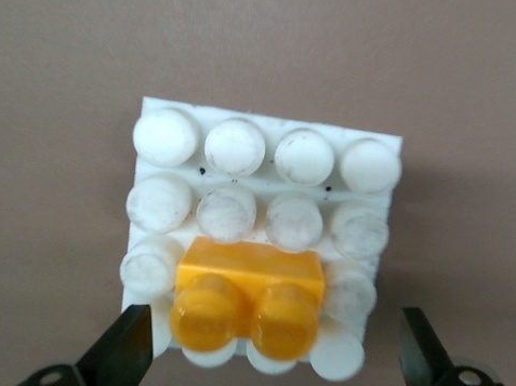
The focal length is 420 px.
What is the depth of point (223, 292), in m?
0.163
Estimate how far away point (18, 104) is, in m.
0.200
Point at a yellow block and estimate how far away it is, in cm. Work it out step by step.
Pixel: (255, 292)
Endpoints: (243, 336), (254, 244)
Size in pixels = sqrt((254 - 243)**2 + (336 - 244)**2) = 93 px
True size ~ 4.2 cm
Distance = focal length * true size / size in pixels = 420 * 4.2 / 93 = 19.0 cm
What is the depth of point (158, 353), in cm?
20.1
